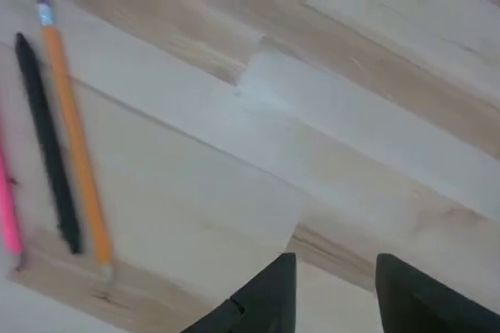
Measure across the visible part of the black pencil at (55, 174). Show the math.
Physical size: about 14.6 cm
Opposite edges: (22, 34), (75, 254)
Size in the image = sqrt((75 - 22)^2 + (254 - 34)^2) = 226 px
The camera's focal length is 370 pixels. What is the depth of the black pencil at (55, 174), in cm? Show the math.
Depth = focal length * physical size / size in the image = 370 * 14.6 / 226 = 23.9 cm
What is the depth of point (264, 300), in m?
0.07
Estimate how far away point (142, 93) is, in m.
0.24
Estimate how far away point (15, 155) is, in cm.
23.2
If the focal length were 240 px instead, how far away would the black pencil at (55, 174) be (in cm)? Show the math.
Depth = focal length * physical size / size in the image = 240 * 14.6 / 226 = 15.5 cm
